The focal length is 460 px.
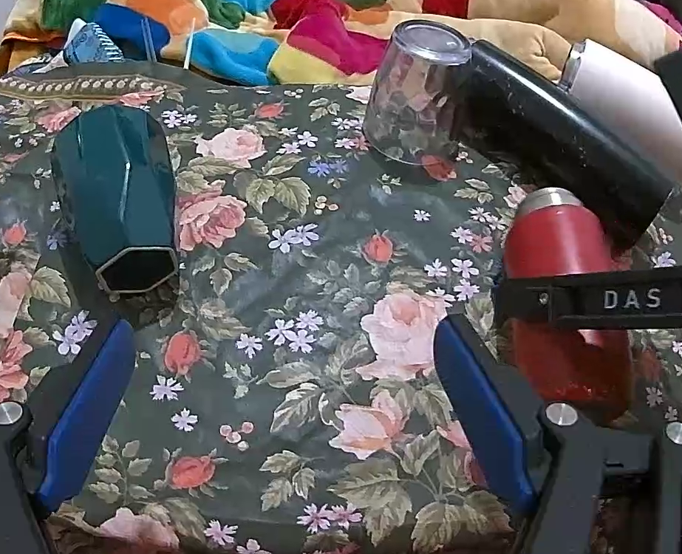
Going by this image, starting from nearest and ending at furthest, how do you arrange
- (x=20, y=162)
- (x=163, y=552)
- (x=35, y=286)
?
(x=163, y=552)
(x=35, y=286)
(x=20, y=162)

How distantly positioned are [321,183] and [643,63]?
2.198 feet

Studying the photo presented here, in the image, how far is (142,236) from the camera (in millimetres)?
197

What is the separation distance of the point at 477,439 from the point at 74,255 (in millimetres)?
242

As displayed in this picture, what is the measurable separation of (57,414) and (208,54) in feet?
1.804

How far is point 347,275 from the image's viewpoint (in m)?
0.253

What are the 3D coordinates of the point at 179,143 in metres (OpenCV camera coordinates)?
(-0.116, -0.095, 0.305)

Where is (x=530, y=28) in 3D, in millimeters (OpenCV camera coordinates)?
(315, -374, 596)

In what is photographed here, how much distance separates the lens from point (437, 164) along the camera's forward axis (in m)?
0.312

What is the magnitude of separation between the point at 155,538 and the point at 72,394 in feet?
0.434

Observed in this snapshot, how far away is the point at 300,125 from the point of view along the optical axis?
1.056 ft

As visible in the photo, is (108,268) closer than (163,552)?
No

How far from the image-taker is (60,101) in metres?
0.464

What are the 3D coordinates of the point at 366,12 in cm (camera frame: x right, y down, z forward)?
(5.1, -42.6, 65.0)

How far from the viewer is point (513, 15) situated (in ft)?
2.083

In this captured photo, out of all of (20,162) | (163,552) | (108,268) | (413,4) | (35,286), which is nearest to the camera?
(163,552)

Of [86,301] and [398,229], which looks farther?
[398,229]

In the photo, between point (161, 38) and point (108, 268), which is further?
point (161, 38)

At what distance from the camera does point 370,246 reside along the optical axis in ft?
0.872

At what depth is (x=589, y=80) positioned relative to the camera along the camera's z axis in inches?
11.52

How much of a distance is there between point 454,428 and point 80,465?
176mm

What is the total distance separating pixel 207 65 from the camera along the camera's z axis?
51.4cm

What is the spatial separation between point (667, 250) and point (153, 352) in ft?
1.196
